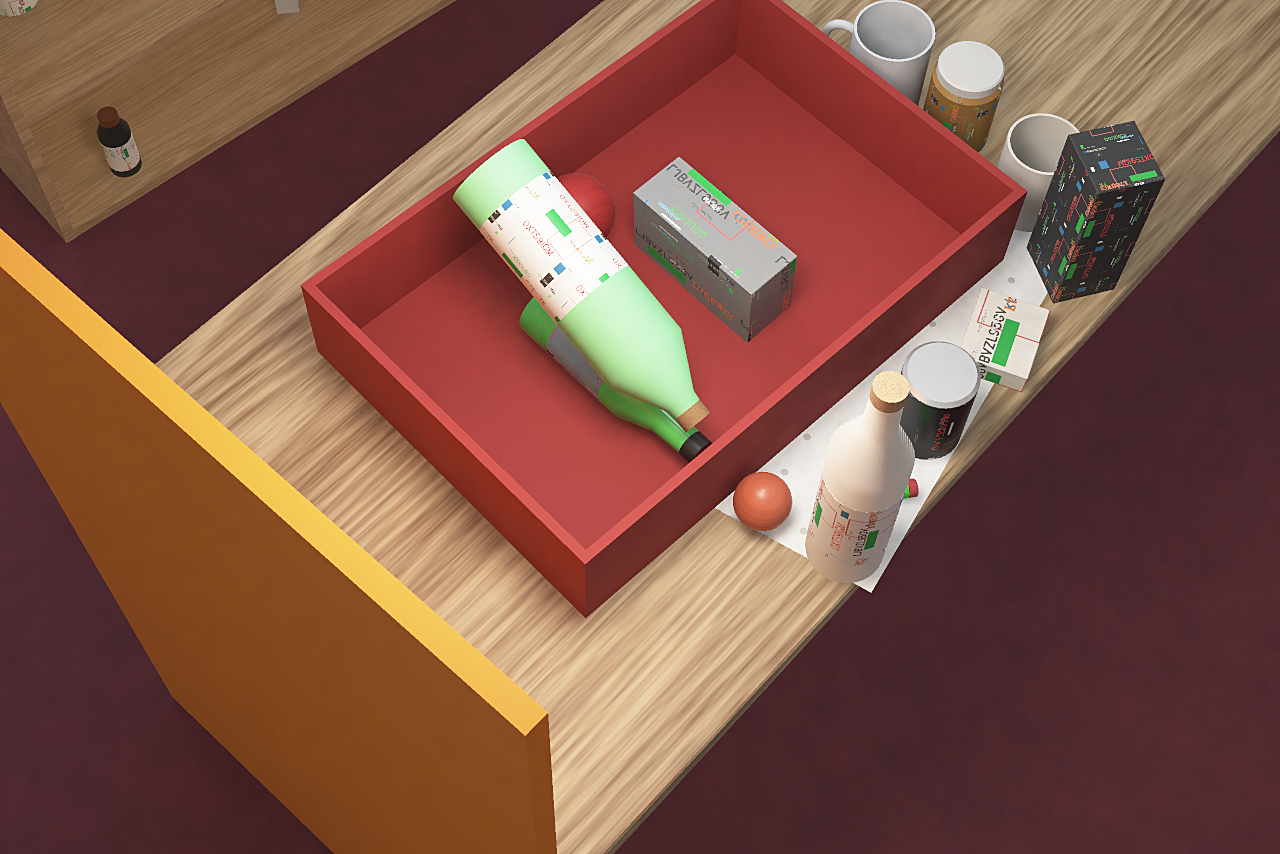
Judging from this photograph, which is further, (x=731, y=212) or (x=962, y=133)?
(x=962, y=133)

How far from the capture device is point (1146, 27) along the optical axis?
6.627ft

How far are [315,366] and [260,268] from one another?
912 millimetres

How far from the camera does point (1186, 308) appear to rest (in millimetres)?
2636

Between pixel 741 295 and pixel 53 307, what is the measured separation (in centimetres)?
73.0

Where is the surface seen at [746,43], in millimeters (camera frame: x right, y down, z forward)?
(118, -426, 1951)

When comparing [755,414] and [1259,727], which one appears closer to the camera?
[755,414]

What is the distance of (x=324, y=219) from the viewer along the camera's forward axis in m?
2.679

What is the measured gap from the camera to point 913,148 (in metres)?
1.835

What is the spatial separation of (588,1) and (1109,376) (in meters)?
1.053

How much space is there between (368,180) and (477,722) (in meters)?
1.723

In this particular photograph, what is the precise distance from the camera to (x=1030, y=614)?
2385 mm

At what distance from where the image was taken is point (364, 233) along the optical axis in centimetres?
185.2

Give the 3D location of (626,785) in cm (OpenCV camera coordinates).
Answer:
(-1.2, 31.9, 156.5)

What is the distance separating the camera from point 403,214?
1718mm

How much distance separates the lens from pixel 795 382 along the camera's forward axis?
1634 millimetres

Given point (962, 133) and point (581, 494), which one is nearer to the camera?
point (581, 494)
